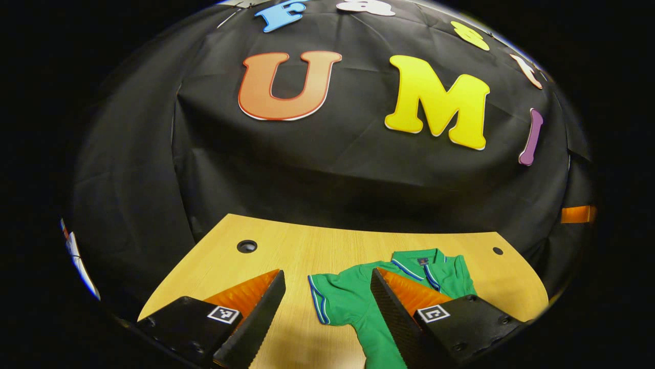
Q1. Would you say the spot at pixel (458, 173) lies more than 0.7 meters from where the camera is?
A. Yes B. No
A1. B

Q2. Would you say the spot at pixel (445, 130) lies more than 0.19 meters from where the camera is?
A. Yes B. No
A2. A

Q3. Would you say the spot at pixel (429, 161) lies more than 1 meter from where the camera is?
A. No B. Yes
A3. A

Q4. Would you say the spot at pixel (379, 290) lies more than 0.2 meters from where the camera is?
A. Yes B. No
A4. B

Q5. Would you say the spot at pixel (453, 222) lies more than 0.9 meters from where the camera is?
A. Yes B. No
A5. B

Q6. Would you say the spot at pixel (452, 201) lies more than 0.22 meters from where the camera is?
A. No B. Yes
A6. B

